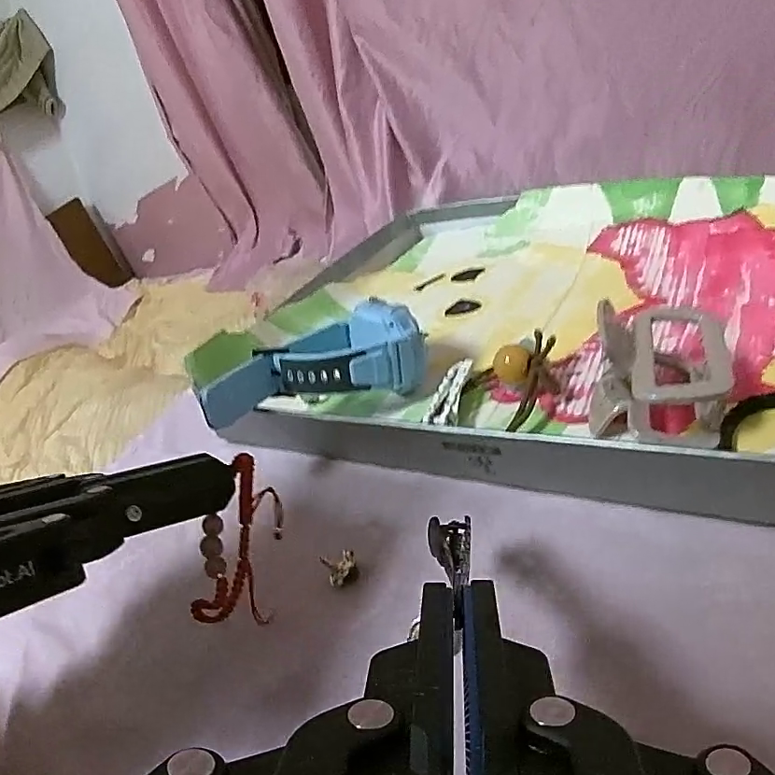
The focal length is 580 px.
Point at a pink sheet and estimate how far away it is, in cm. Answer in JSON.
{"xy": [500, 9], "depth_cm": 74.6}
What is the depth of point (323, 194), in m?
1.37
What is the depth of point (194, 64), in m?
1.25
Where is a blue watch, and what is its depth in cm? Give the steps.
Location: (371, 351)
Endpoints: (219, 378), (424, 340)
Size in the image = sqrt((424 - 219)**2 + (378 - 340)**2) = 208 px
True size ~ 9.4 cm
Depth = focal length * true size / size in the image = 580 * 9.4 / 208 = 26.2 cm
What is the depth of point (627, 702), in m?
0.14
